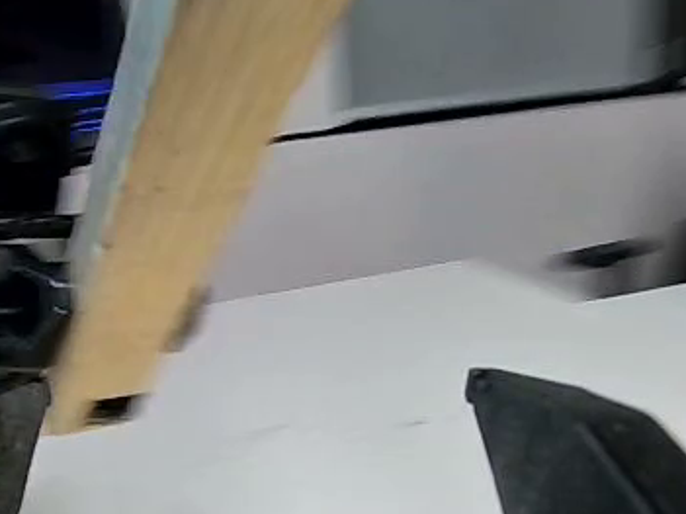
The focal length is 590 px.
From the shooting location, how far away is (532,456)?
0.080 metres

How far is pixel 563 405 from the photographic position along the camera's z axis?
7.5 cm

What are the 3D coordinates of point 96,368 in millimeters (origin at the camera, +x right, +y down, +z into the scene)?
(-72, 32, 164)

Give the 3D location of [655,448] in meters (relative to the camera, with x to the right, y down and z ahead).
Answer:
(0.034, 0.021, 0.066)

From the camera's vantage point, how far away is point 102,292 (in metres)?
0.145

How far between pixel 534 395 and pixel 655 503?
0.94 inches

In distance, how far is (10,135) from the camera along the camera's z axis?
0.200 meters

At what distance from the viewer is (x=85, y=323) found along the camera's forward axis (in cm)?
15.2

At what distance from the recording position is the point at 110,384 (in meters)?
0.170

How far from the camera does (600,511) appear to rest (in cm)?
6.4

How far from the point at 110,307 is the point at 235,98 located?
6.7cm

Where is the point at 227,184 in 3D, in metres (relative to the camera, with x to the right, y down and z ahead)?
(-0.026, -0.016, 0.134)

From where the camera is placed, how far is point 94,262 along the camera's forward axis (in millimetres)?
141

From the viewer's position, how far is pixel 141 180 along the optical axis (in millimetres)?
126
